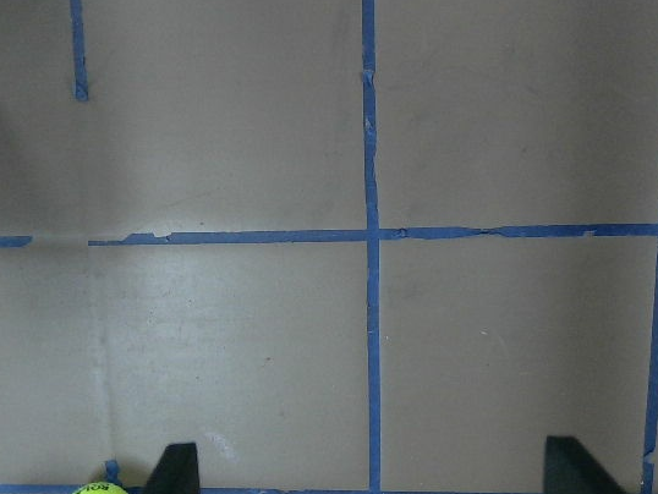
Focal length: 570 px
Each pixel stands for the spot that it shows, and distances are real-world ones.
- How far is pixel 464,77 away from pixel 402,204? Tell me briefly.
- Best guess: 11.4 cm.
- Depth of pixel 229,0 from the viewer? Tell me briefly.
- Looks like 46.1 cm.
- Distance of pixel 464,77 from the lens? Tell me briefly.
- It's roughly 45.6 cm from the lens.
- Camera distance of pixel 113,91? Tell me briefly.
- The camera is 47.9 cm from pixel 113,91.
